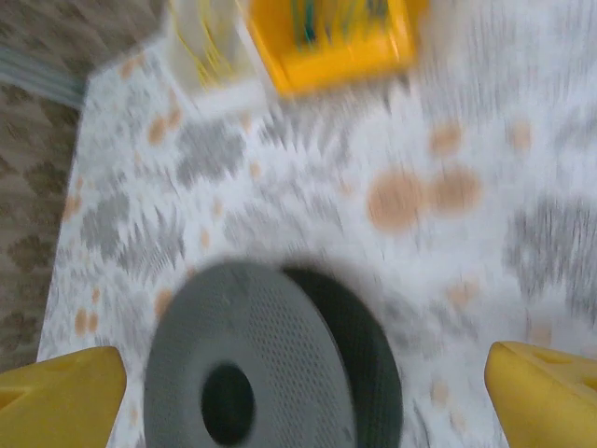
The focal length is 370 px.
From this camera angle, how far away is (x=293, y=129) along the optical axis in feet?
1.118

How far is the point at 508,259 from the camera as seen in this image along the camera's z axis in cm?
21.6

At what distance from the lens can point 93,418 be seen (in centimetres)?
8.2

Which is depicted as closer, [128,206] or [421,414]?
[421,414]

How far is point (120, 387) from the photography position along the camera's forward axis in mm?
93

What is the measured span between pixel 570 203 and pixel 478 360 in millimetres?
105

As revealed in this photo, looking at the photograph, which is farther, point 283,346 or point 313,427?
point 283,346

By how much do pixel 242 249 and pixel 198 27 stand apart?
233mm

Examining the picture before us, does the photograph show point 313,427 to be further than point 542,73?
No

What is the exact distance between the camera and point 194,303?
0.280 m

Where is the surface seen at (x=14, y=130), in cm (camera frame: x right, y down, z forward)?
(-51.9, -16.9, 65.1)

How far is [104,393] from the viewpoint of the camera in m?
0.086

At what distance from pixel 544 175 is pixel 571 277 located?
6.0 centimetres

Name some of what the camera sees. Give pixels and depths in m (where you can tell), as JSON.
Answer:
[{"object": "white bin", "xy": [210, 56], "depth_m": 0.382}, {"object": "yellow bin", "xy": [330, 37]}, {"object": "spool", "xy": [270, 364], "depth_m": 0.227}]

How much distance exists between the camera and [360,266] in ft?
0.901

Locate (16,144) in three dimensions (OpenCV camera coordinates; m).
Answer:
(-0.516, -0.144, 0.652)

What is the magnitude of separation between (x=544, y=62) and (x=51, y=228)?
799mm

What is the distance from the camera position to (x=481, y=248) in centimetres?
22.6
